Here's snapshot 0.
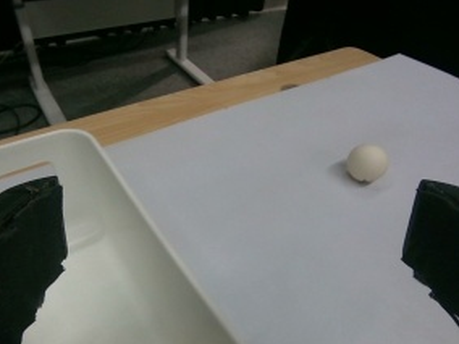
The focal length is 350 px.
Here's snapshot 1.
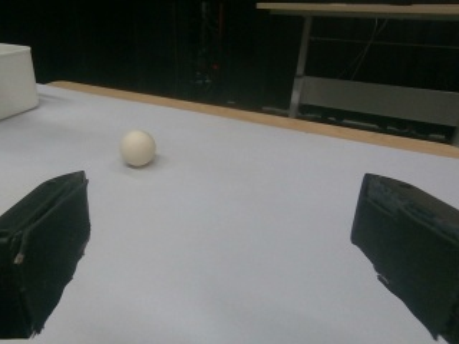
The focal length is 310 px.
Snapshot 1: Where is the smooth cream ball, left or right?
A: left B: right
A: left
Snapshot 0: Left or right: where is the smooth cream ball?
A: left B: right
B: right
